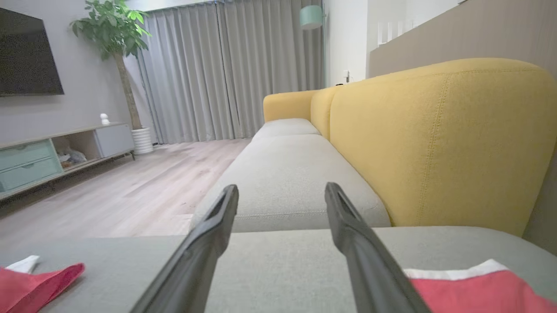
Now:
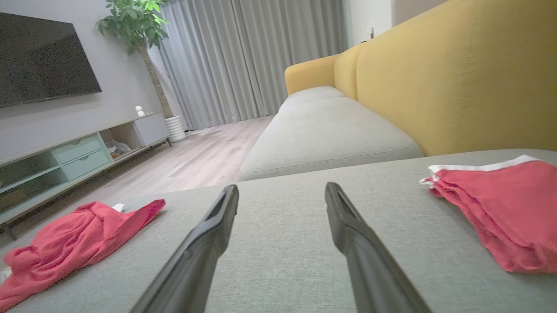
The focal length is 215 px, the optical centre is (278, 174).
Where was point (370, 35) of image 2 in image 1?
[346, 79]
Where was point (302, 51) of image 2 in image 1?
[282, 79]
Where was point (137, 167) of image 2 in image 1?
[90, 180]
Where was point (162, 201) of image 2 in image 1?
[81, 266]
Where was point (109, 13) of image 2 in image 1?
[87, 15]
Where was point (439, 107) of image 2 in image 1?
[405, 172]
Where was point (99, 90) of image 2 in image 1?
[61, 92]
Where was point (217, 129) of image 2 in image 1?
[188, 146]
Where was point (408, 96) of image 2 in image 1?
[376, 152]
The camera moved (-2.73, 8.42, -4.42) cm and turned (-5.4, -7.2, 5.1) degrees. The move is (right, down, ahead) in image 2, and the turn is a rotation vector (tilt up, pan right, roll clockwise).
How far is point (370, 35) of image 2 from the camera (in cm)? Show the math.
In image 1: (346, 79)
Lens distortion: small
Without the rotation = (346, 79) rotated by (5.4, 7.2, -5.1) degrees = (371, 41)
Shift in y = 41 - 35 = 6 px, too small to triangulate
Depth by eye ≈ 195.8 cm
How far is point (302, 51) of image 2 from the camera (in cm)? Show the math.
In image 1: (282, 79)
Lens distortion: small
Without the rotation = (282, 79) rotated by (5.4, 7.2, -5.1) degrees = (300, 52)
Shift in x = 300 - 302 = -2 px, too small to triangulate
Depth by eye ≈ 327.0 cm
